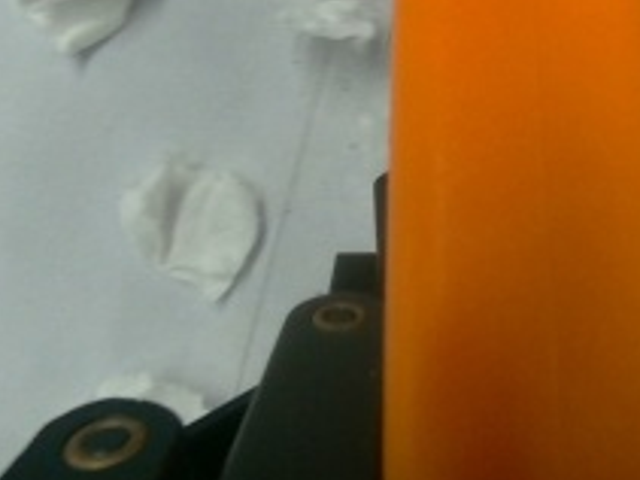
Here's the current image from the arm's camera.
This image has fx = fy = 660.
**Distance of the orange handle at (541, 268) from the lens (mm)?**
60 millimeters.

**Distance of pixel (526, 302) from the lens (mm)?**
60 millimeters.

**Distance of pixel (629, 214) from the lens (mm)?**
62 millimeters.

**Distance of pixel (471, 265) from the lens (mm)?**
62 millimeters.

